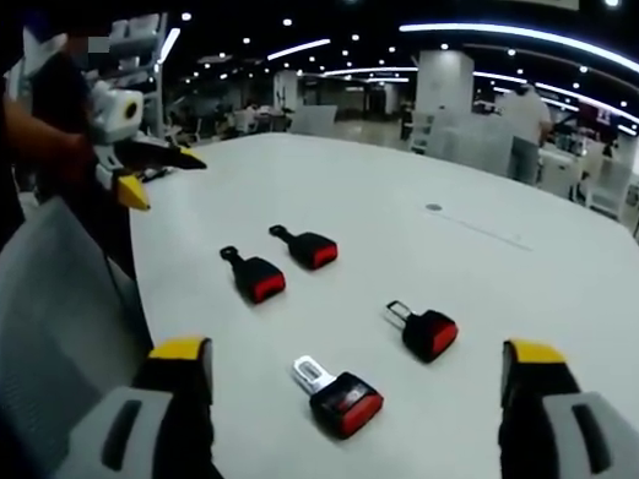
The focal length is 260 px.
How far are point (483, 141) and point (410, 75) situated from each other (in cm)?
552.9

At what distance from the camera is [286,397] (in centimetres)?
21.0

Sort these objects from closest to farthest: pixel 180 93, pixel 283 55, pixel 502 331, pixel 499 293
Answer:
pixel 502 331
pixel 499 293
pixel 180 93
pixel 283 55

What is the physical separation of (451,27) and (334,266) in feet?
15.823

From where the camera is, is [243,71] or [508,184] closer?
[508,184]

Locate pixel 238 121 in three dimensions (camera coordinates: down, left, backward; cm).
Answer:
(-244.4, 175.6, -487.4)

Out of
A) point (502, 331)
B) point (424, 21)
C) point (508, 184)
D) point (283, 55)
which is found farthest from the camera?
point (283, 55)

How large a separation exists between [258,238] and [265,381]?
0.941 feet

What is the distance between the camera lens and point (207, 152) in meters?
1.307

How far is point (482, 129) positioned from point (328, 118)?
980 millimetres

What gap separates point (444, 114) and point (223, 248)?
4.150 feet

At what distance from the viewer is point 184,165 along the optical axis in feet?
1.038

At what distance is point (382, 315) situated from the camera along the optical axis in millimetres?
298

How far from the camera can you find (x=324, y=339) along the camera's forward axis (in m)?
0.271

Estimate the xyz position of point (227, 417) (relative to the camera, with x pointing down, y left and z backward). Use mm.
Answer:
(164, 89, -187)

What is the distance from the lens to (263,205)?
1.977ft

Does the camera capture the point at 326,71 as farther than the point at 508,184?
Yes

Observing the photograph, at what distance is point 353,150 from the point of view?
1.183m

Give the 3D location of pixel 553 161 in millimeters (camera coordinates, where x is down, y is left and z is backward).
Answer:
(-808, -2411, -1767)

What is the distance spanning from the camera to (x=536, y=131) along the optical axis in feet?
5.531

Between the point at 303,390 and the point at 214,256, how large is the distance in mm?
281

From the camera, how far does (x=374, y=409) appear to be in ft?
0.588
